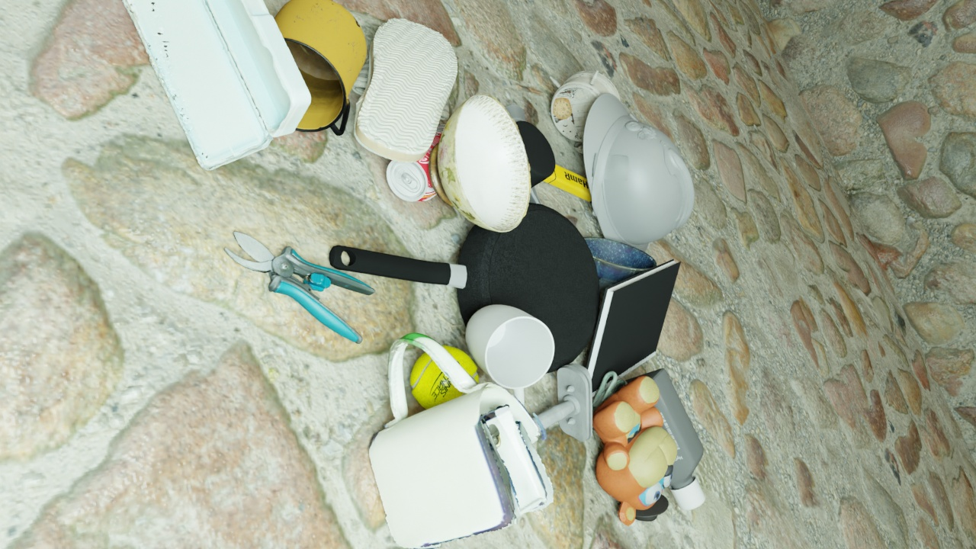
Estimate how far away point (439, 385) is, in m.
0.643
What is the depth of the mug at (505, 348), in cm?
70.0
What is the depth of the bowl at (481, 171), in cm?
74.1
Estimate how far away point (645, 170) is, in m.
0.977
